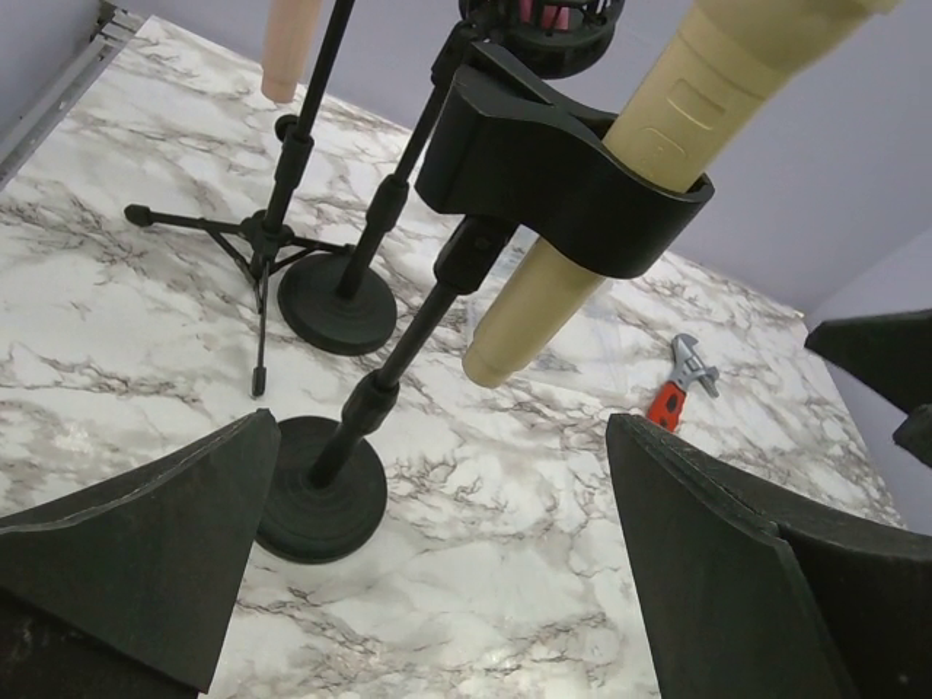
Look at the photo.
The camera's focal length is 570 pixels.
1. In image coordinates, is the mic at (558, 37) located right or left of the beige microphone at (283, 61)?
right
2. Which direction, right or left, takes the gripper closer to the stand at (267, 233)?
left
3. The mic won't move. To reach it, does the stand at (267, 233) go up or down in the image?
up
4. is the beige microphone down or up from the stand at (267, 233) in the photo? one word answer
up
